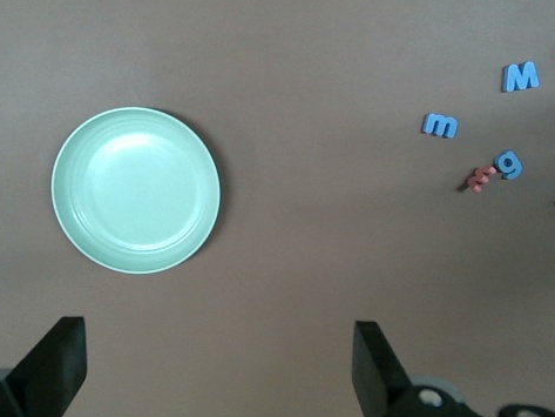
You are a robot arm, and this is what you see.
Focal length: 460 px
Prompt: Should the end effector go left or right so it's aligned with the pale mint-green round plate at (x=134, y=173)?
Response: Left!

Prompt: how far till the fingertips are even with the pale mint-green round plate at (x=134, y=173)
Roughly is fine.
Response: Looks like 39 centimetres.

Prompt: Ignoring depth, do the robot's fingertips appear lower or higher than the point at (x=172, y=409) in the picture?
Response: The robot's fingertips are higher in the picture.

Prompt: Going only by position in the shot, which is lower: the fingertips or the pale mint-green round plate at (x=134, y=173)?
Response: In the shot, the fingertips appear lower than the pale mint-green round plate at (x=134, y=173).

